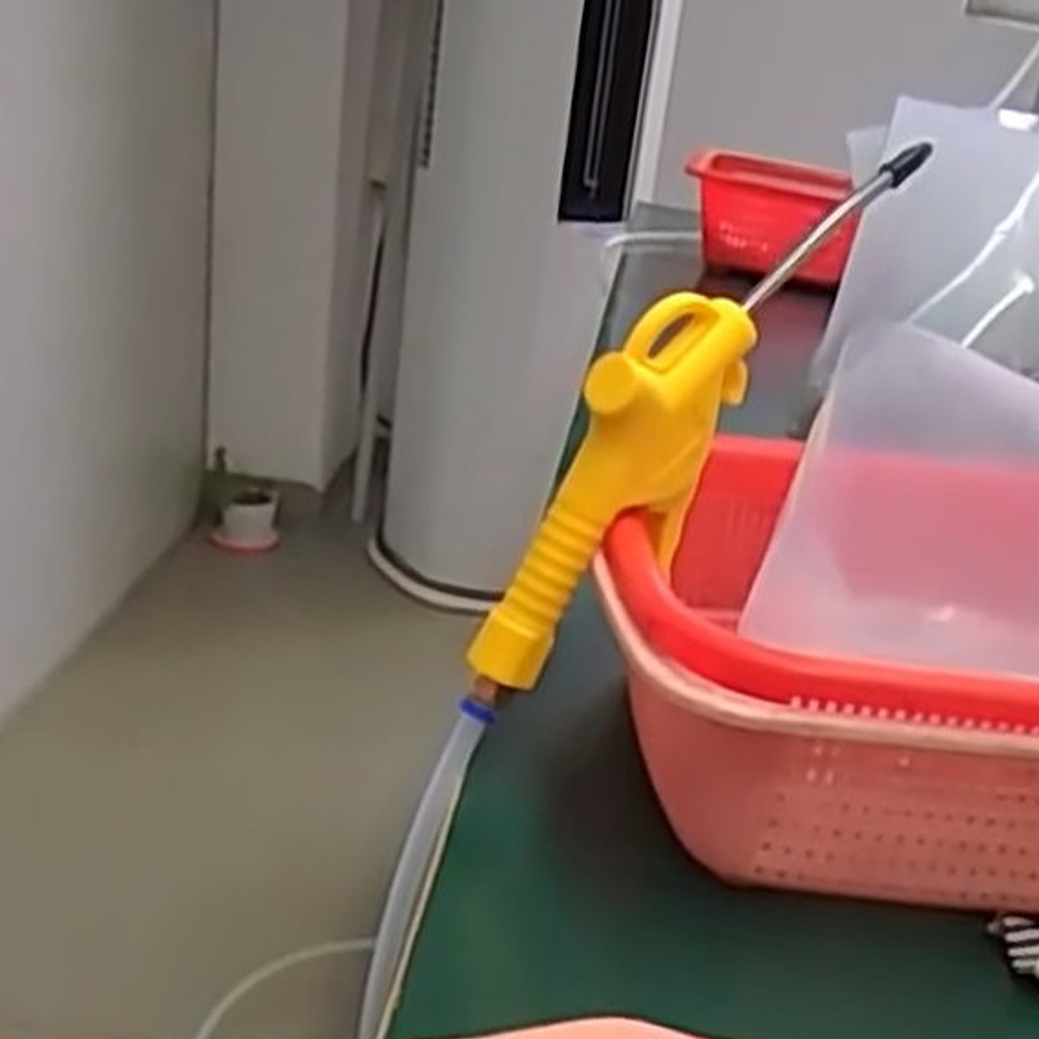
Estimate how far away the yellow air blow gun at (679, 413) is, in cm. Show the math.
Edges: (928, 143), (477, 717)
Real size ≈ 23.2 cm
Apparent size = √((928 - 477)² + (717 - 143)²) = 730 px
Focal length ≈ 1410 px
Depth = focal length × real size / apparent size = 1410 × 23.2 / 730 = 44.8 cm
